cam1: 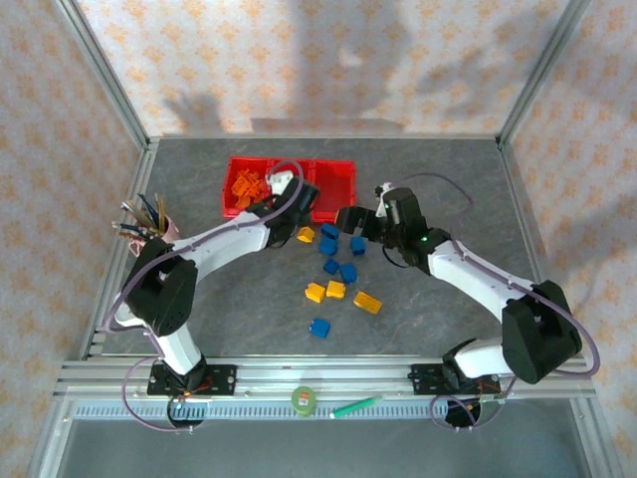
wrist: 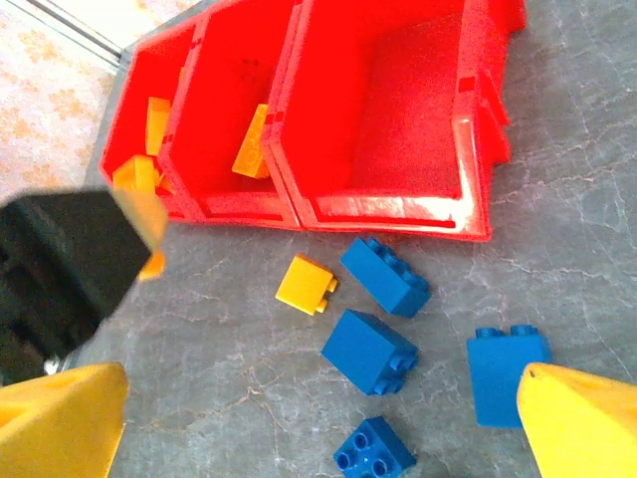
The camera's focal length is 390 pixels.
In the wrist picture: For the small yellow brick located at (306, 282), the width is 0.031 meters.
